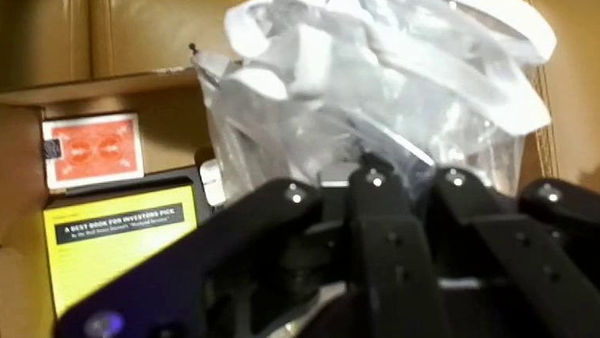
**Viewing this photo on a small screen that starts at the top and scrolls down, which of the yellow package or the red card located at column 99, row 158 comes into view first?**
the red card

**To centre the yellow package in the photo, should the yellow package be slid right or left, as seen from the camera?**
right

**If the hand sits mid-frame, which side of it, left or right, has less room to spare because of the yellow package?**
left

